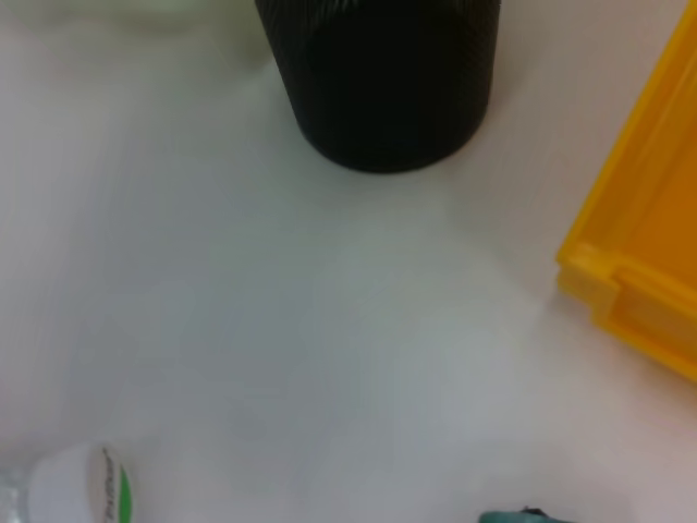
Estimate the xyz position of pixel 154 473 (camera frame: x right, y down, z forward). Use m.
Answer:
(-0.069, 0.072, 0.226)

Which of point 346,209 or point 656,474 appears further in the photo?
point 346,209

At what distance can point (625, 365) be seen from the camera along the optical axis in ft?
0.72

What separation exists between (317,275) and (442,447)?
7.6 cm

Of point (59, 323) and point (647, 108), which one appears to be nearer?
point (647, 108)

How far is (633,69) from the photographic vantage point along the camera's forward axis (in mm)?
261

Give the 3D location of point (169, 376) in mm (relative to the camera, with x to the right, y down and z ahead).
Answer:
(-67, 41, 238)

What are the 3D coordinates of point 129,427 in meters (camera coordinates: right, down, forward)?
(-0.079, 0.058, 0.233)

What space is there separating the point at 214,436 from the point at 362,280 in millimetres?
75

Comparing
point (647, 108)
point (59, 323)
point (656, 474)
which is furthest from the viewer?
point (59, 323)

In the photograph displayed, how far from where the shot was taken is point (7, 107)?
0.963 ft

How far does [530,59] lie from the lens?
0.882 ft

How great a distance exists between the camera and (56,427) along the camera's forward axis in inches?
9.30

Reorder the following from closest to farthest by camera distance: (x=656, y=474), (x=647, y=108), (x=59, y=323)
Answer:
(x=647, y=108) < (x=656, y=474) < (x=59, y=323)

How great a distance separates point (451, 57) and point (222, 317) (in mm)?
122

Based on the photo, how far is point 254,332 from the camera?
24.0 cm

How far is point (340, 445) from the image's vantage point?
221 mm

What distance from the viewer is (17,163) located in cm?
28.1

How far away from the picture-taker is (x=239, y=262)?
0.827 feet

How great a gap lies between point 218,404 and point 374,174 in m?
0.10

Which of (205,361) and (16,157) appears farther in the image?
(16,157)

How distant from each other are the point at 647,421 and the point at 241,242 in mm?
155

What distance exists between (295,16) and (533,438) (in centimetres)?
14.9
